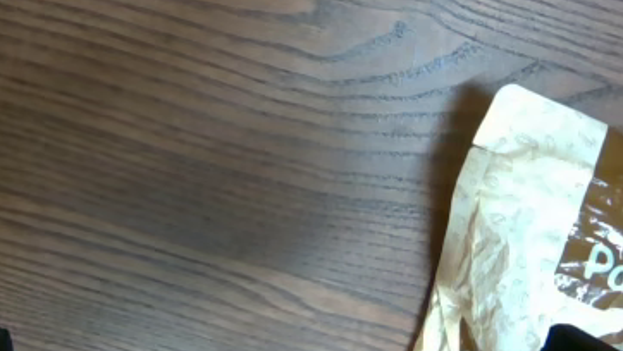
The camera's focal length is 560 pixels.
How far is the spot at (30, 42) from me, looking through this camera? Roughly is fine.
Roughly 233 millimeters.

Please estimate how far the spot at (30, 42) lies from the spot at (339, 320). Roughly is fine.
Roughly 188 millimeters.

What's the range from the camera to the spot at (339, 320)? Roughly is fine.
Roughly 264 millimeters.

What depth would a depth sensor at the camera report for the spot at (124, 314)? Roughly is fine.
Roughly 258 millimeters.

